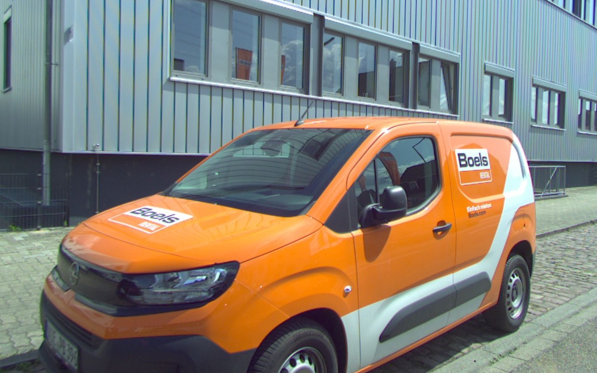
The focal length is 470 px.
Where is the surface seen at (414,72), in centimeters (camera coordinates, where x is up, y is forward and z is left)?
(305, 1298, -321)

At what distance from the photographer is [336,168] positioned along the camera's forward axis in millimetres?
2728

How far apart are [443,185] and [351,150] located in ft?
2.85

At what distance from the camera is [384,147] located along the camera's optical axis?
3.08 meters

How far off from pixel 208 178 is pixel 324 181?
4.50 ft

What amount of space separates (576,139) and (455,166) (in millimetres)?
20751

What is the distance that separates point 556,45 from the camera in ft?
62.8

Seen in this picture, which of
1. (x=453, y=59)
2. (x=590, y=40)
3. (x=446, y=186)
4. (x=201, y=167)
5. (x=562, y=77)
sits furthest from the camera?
(x=590, y=40)

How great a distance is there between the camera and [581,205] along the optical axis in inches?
568

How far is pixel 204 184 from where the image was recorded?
12.0 ft

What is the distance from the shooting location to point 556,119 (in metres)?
19.8

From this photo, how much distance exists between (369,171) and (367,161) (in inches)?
4.0

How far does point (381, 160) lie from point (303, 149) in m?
1.64

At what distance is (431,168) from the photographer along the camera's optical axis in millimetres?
3471

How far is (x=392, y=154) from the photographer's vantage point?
293 cm

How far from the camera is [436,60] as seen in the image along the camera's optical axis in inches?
542

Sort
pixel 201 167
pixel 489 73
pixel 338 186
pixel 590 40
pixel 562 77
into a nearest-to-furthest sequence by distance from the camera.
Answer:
1. pixel 338 186
2. pixel 201 167
3. pixel 489 73
4. pixel 562 77
5. pixel 590 40

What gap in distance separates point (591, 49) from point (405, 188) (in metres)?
23.5

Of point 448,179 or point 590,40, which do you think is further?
point 590,40

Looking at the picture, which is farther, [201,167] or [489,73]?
[489,73]

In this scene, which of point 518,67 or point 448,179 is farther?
point 518,67

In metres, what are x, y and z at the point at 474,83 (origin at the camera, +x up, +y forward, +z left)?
(3.16, 14.95, -5.56)

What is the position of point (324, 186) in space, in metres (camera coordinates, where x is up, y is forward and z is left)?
(0.00, 2.68, -0.14)
